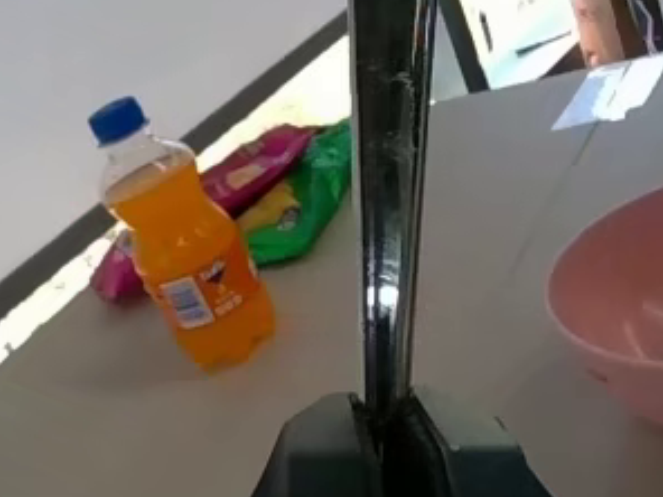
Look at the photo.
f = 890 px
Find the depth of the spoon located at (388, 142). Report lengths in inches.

4 in

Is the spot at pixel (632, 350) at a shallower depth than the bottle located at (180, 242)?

Yes

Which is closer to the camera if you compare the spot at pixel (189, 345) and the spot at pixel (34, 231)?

The spot at pixel (189, 345)

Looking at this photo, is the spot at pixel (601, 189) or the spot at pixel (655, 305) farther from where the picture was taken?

The spot at pixel (601, 189)

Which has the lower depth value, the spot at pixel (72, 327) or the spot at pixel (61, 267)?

The spot at pixel (72, 327)

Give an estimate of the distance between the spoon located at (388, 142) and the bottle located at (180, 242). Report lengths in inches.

16 in

